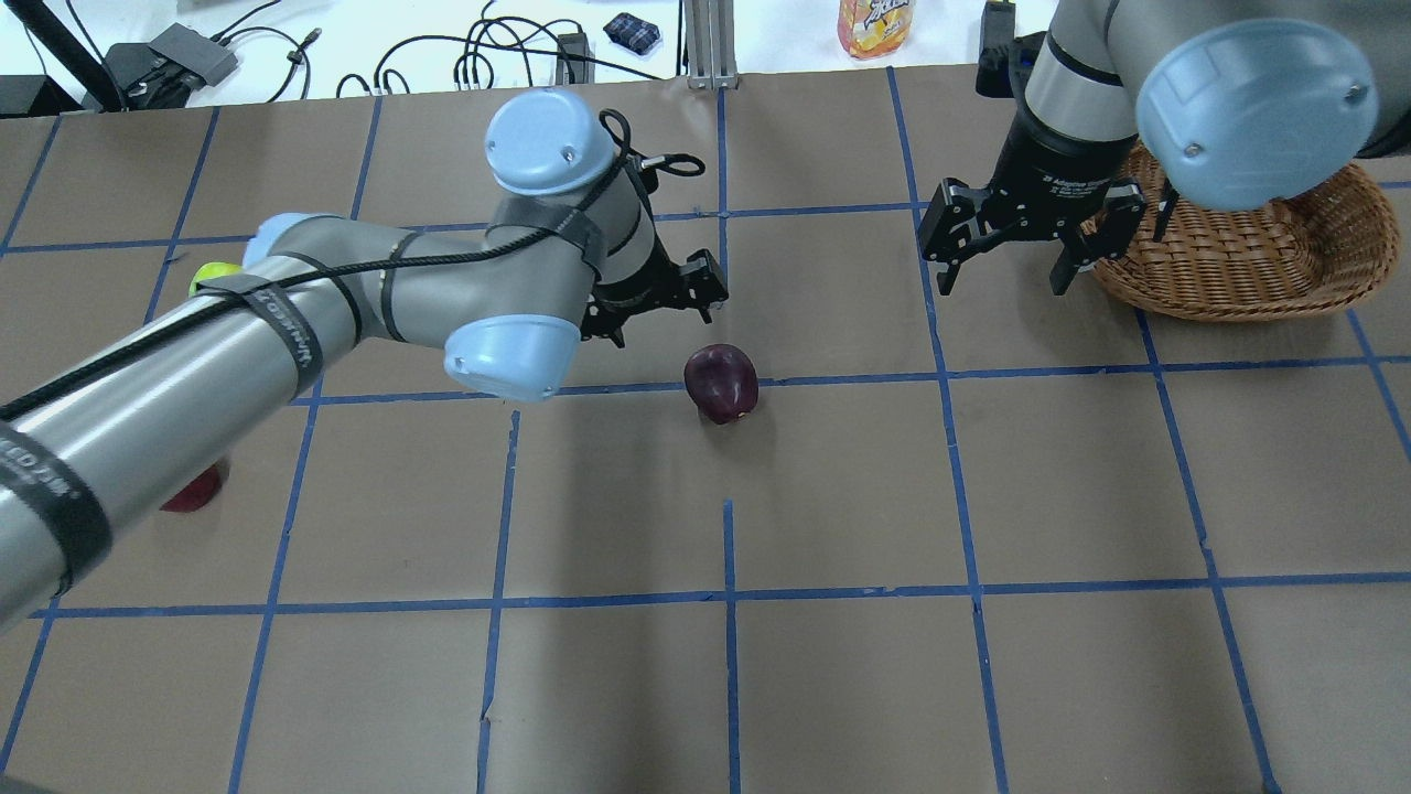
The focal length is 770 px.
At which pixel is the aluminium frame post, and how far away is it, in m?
(709, 24), 0.973 m
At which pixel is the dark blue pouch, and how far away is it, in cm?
(634, 34), 120.6 cm
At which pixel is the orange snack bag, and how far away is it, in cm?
(865, 28), 114.1 cm
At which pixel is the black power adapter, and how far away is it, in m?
(575, 61), 1.172 m
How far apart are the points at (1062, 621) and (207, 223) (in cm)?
114.7
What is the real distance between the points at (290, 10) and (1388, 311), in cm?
163.7
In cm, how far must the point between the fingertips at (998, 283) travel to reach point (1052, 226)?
8.9
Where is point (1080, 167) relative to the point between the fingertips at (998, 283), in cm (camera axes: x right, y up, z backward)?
-0.6, 5.0, 15.2
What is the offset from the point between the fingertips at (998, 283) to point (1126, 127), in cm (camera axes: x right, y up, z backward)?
0.9, 6.6, 17.5
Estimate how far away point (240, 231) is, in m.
1.014
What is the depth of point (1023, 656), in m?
0.746
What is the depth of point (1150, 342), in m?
0.874
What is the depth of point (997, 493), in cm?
81.8
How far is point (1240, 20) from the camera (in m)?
0.311
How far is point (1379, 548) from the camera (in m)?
0.771
